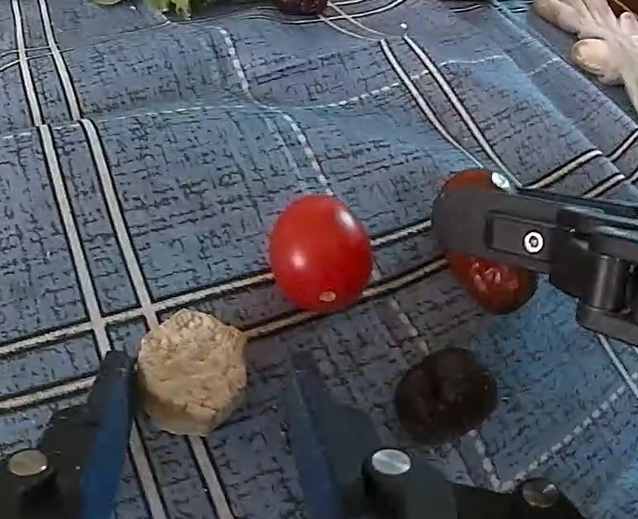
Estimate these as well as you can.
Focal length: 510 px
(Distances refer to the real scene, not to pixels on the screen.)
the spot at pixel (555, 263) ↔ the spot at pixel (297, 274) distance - 6.4 cm
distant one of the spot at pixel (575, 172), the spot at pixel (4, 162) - the spot at pixel (575, 172)
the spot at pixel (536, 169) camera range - 20.8 cm
